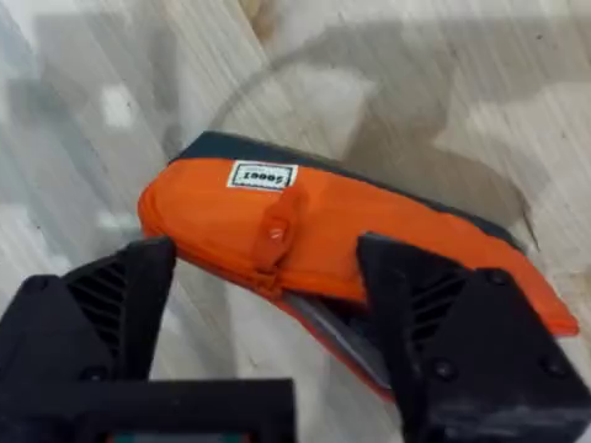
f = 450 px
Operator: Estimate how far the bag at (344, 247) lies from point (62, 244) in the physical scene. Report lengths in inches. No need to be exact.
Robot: The distance of point (62, 244) from the bag at (344, 247) is about 9 in.
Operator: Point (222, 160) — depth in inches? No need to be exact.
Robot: From the lens, point (222, 160) is about 10 in away.
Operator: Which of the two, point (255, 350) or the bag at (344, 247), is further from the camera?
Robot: Seen from the camera, of point (255, 350) and the bag at (344, 247) the further one is point (255, 350).
